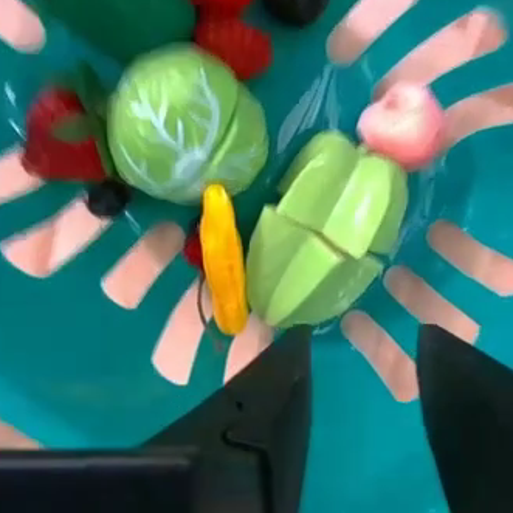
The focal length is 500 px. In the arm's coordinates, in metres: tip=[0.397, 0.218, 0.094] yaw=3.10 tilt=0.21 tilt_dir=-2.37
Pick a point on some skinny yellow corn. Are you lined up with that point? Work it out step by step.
Skinny yellow corn: pixel (223, 259)
Going straight down, the gripper lands at: (332, 284)
Gap right in the image: about -0.036 m
Gap up in the image: about 0.008 m
Image right, in the arm's axes = (cos(yaw), sin(yaw)) = (cos(3.10), sin(3.10)) = (-0.999, 0.042)
Image up, in the arm's axes = (-sin(yaw), cos(yaw)) = (-0.042, -0.999)
Move = gap right * image right + gap up * image up = -0.036 * (-0.999, 0.042) + 0.008 * (-0.042, -0.999) = (0.036, -0.010) m
New position = tip + move = (0.397, 0.218) + (0.036, -0.010) = (0.433, 0.208) m
Length of the move = sqrt(0.036^2 + (-0.010)^2) = 0.037 m
Lined up (within 0.02 m)? 0.037 >= 0.02, so no
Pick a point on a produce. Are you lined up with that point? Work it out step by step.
Produce: pixel (347, 205)
Going straight down, the gripper lands at: (332, 284)
Gap right in the image: about 0.005 m
Gap up in the image: about 0.026 m
Image right, in the arm's axes = (cos(yaw), sin(yaw)) = (cos(3.10), sin(3.10)) = (-0.999, 0.042)
Image up, in the arm's axes = (-sin(yaw), cos(yaw)) = (-0.042, -0.999)
Move = gap right * image right + gap up * image up = 0.005 * (-0.999, 0.042) + 0.026 * (-0.042, -0.999) = (-0.006, -0.026) m
New position = tip + move = (0.397, 0.218) + (-0.006, -0.026) = (0.391, 0.192) m
Length of the move = sqrt((-0.006)^2 + (-0.026)^2) = 0.027 m
Lined up (within 0.02 m)? 0.027 >= 0.02, so no
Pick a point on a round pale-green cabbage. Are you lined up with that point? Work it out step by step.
Round pale-green cabbage: pixel (186, 123)
Going straight down, the gripper lands at: (332, 284)
Gap right in the image: about -0.044 m
Gap up in the image: about 0.051 m
Image right, in the arm's axes = (cos(yaw), sin(yaw)) = (cos(3.10), sin(3.10)) = (-0.999, 0.042)
Image up, in the arm's axes = (-sin(yaw), cos(yaw)) = (-0.042, -0.999)
Move = gap right * image right + gap up * image up = -0.044 * (-0.999, 0.042) + 0.051 * (-0.042, -0.999) = (0.042, -0.053) m
New position = tip + move = (0.397, 0.218) + (0.042, -0.053) = (0.439, 0.165) m
Length of the move = sqrt(0.042^2 + (-0.053)^2) = 0.068 m
Lined up (within 0.02 m)? 0.068 >= 0.02, so no
